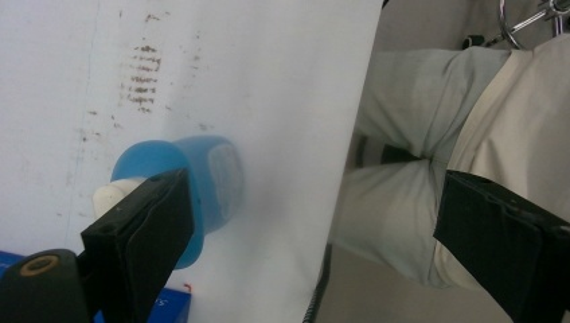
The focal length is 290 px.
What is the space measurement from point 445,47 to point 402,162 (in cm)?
67.7

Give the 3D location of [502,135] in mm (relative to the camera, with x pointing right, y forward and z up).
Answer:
(275, 367, 34)

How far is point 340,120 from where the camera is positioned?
32.4 centimetres

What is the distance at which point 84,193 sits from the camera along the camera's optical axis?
1.102 feet

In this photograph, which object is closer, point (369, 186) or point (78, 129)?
point (78, 129)

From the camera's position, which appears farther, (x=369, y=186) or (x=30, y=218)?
(x=369, y=186)

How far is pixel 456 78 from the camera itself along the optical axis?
41.9 centimetres

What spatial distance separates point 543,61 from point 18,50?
0.620 meters

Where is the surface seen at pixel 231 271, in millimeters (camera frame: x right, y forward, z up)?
(-63, 341, -128)

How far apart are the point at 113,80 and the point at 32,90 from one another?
0.094 metres

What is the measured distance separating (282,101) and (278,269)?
19.3cm

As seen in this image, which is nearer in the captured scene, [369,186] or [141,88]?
[141,88]

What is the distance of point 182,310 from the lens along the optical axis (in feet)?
1.044

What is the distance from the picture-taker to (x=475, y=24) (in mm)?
966

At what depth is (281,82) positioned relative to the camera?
32.1cm

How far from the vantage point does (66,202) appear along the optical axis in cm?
33.7

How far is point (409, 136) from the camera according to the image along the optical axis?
0.469 m

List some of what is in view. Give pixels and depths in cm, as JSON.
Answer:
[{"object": "white mat", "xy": [269, 81], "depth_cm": 32.2}]
